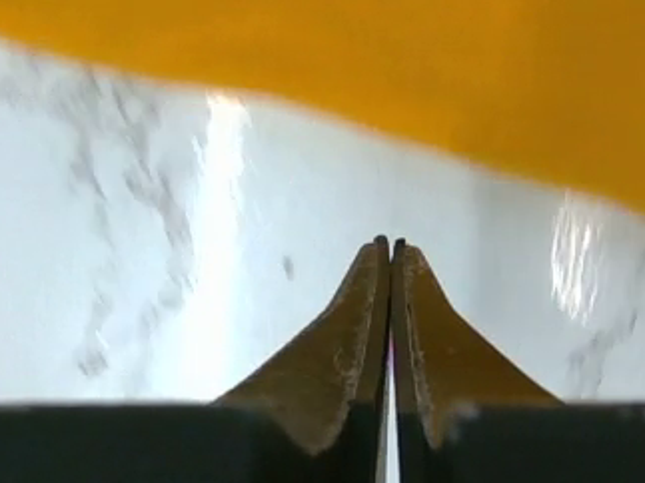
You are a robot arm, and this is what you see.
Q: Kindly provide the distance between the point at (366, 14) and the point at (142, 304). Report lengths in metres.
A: 0.105 metres.
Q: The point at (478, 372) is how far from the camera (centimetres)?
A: 8.7 centimetres.
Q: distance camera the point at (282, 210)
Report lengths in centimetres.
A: 21.9 centimetres.
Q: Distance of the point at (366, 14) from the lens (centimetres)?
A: 19.0 centimetres.
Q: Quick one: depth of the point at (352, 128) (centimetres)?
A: 21.0 centimetres.
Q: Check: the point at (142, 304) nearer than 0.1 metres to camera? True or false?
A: False.
